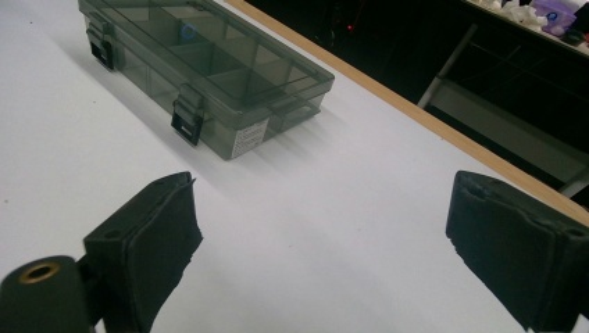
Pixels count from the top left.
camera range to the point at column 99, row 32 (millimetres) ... 247
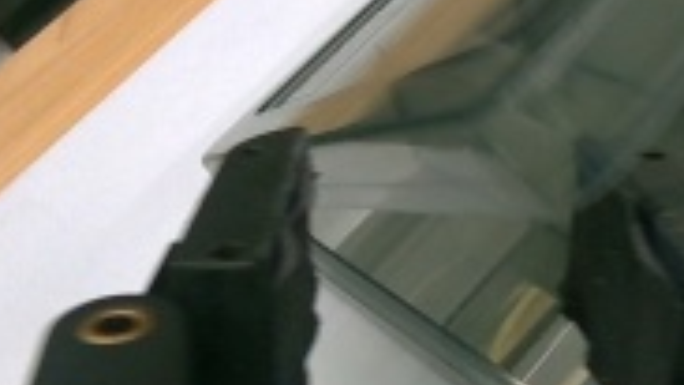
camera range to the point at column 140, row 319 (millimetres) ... 80
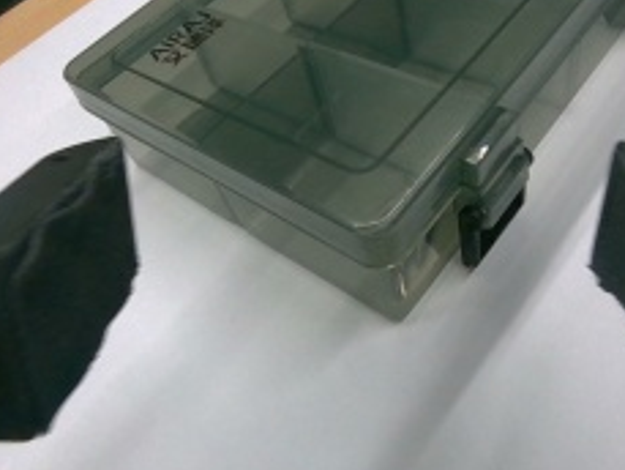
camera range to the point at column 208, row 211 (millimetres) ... 207
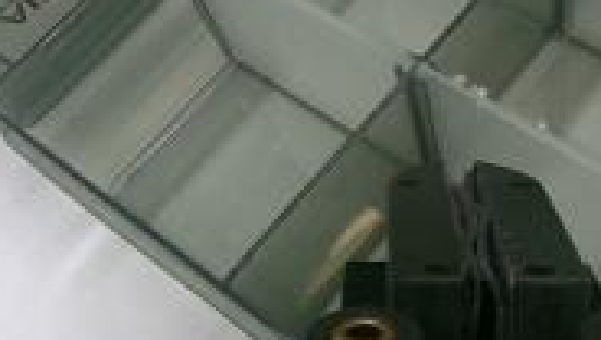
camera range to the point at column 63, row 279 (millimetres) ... 170
